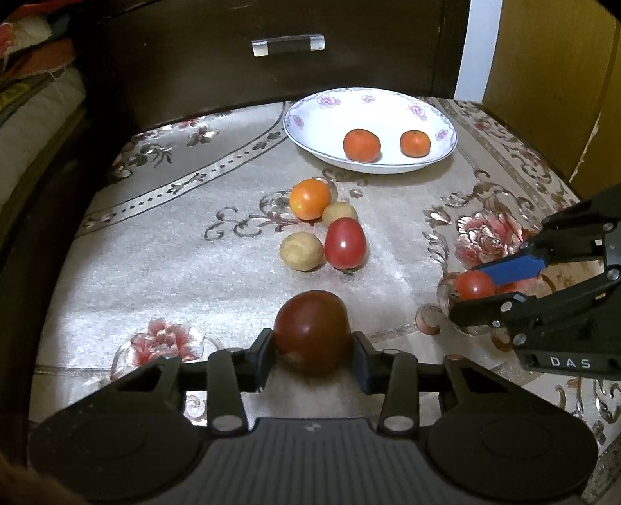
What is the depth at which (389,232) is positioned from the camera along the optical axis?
0.723 ft

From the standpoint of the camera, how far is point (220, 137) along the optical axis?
0.323m

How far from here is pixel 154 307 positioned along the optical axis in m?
0.180

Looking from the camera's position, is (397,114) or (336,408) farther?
(397,114)

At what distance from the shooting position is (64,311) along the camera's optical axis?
17.3cm

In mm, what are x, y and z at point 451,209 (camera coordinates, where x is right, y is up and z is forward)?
(124, 39, 234)

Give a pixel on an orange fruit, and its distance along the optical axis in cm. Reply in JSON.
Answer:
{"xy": [310, 199], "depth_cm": 21.3}

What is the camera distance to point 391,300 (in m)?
0.183

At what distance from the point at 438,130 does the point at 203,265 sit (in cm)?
27.3

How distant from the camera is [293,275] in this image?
0.198 metres

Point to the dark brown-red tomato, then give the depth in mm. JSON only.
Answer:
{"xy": [312, 330], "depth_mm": 126}

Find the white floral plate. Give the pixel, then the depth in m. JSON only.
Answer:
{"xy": [310, 111], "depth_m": 0.311}

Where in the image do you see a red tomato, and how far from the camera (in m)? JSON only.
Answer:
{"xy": [345, 243], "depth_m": 0.183}

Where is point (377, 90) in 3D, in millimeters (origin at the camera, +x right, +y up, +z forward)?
(85, 208, 324)

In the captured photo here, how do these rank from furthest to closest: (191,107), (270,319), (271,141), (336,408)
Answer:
(191,107), (271,141), (270,319), (336,408)

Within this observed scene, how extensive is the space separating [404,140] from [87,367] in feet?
1.090

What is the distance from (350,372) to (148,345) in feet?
0.424

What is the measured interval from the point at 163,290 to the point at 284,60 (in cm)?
31.6

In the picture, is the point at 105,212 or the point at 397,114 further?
the point at 397,114

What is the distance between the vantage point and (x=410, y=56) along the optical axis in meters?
0.336

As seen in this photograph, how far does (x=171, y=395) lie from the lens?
6.6 centimetres
